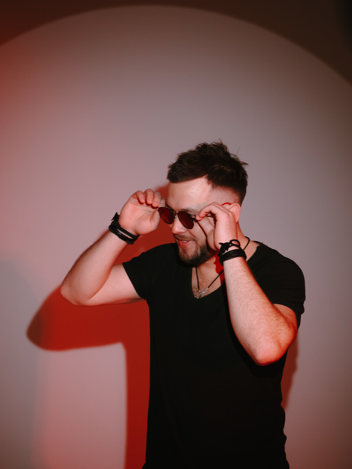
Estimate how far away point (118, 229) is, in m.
2.521
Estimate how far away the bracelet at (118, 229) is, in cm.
254.0
